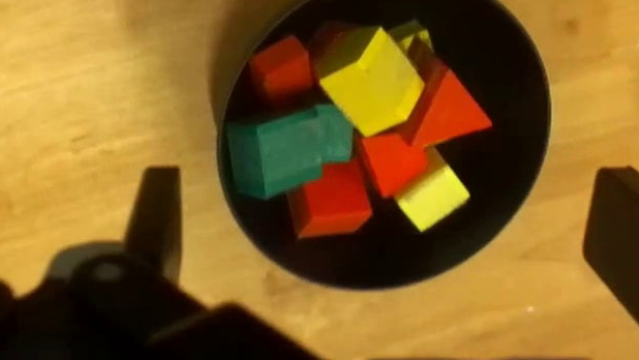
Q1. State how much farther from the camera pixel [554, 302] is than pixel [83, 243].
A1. 3.6 in

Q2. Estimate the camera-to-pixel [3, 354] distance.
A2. 3.9 in

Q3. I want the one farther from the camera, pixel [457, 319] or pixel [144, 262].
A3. pixel [457, 319]

